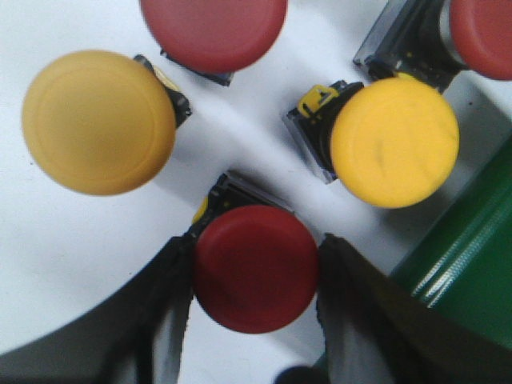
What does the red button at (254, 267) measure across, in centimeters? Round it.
4 centimeters.

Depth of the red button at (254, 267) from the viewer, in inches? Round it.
5 inches.

